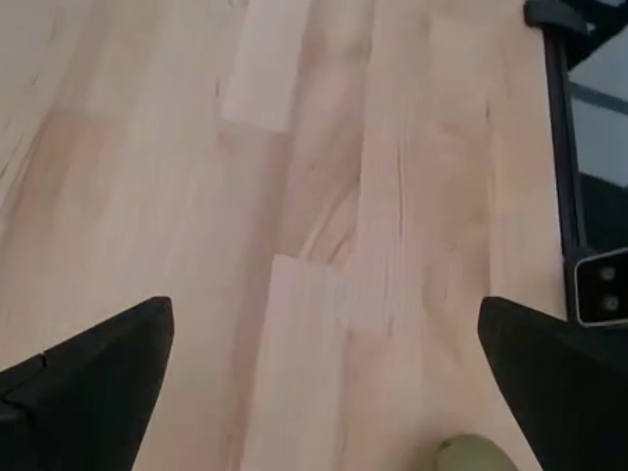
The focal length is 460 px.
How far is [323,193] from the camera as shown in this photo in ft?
0.913

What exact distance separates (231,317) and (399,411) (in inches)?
4.11

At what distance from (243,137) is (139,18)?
10.3 centimetres

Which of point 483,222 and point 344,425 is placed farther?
point 483,222

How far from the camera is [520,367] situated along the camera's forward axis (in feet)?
0.306

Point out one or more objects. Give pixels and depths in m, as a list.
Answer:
- table (328, 321): 0.252 m

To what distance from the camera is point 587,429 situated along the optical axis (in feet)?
0.250

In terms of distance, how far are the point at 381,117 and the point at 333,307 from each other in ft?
0.447

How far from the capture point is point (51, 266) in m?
0.218

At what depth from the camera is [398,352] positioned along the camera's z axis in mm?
258

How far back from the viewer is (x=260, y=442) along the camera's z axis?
8.69 inches

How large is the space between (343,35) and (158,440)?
0.282 m

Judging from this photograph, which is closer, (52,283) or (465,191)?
(52,283)

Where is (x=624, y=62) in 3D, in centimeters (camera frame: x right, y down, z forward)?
(27.1, -15.1, 41.2)

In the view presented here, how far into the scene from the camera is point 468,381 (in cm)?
26.5

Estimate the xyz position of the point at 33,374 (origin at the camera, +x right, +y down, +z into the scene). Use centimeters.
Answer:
(-4.2, 2.1, 6.5)

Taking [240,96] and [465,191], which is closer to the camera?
[240,96]

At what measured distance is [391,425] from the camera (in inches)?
9.55
